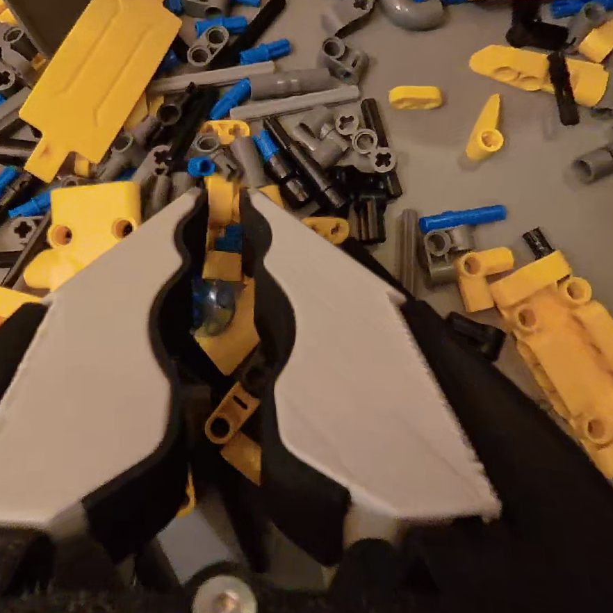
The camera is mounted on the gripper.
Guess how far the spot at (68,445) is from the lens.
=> 0.070 meters
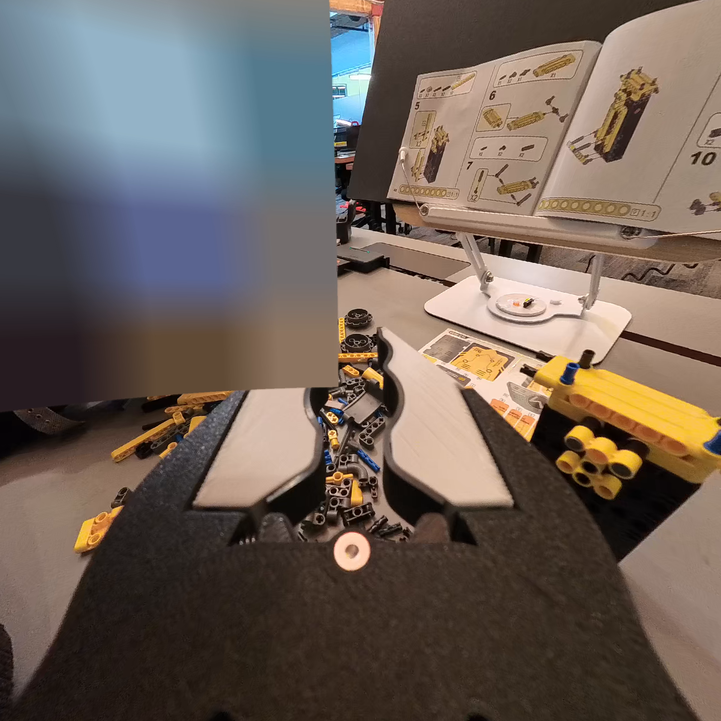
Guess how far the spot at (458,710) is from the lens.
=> 0.037 meters
